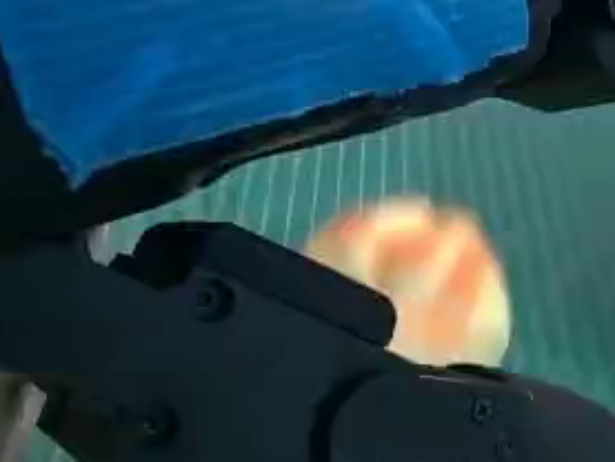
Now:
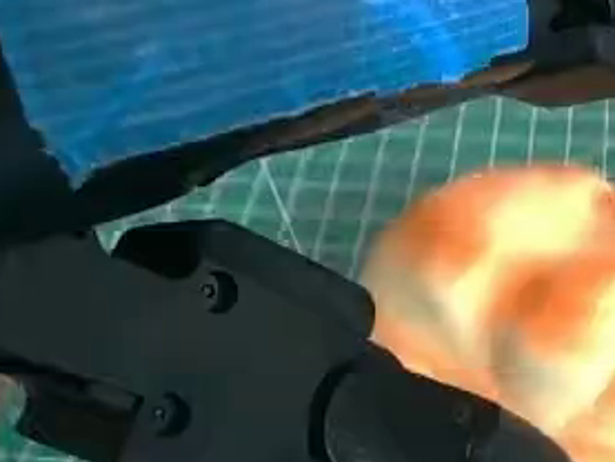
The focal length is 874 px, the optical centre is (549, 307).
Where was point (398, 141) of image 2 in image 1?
[292, 210]
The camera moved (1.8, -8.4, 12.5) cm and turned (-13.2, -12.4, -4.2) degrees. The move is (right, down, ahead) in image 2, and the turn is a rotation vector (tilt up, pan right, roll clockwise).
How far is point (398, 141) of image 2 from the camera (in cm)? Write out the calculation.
In image 1: (292, 210)
Lens distortion: small
With the camera's turn undone = (292, 210) rotated by (13.2, 12.4, 4.2) degrees = (496, -8)
Shift in y = -8 - 141 = -149 px
Pixels from centre = -8 - 307 = -315 px
Depth = (focal length * move down - pixels from centre * move ahead) / shift = (874 * (-8.4) - (-315) * 12.5) / (-149) = (-7341.6 - (-3937.5)) / (-149) = -3404.1 / (-149) = 22.8 cm
